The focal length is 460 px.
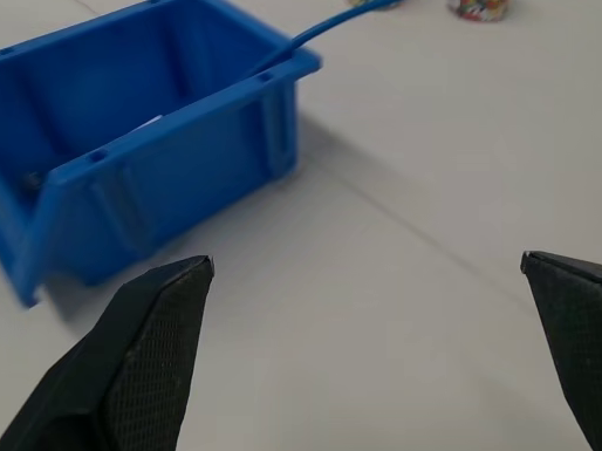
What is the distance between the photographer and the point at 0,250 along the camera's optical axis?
238 millimetres

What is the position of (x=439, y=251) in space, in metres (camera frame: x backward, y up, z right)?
(-0.276, -0.016, 0.085)

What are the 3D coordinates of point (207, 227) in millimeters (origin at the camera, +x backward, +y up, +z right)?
(-295, -2, -58)

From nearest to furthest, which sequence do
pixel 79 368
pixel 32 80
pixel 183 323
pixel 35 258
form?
pixel 79 368 < pixel 183 323 < pixel 35 258 < pixel 32 80

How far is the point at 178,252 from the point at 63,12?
15.44 inches

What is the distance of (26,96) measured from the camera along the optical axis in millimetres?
294

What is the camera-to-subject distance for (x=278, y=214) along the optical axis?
30.1cm

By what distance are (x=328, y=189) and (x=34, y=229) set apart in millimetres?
175

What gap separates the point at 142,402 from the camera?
66mm

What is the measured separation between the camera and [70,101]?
1.026 ft

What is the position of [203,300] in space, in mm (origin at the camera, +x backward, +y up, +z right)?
(-96, -15, -20)

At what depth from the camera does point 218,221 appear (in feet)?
0.979

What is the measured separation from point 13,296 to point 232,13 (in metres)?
0.216

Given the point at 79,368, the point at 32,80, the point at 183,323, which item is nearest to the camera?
the point at 79,368

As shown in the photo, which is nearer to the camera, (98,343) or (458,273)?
(98,343)

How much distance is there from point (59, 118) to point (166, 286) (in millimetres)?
285

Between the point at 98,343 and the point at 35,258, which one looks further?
the point at 35,258

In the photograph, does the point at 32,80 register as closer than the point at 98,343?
No

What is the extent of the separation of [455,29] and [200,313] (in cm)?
46.6

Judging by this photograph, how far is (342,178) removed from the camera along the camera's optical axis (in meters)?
0.321

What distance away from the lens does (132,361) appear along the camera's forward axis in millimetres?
64

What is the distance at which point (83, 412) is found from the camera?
56mm

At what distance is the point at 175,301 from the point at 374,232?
0.721 ft
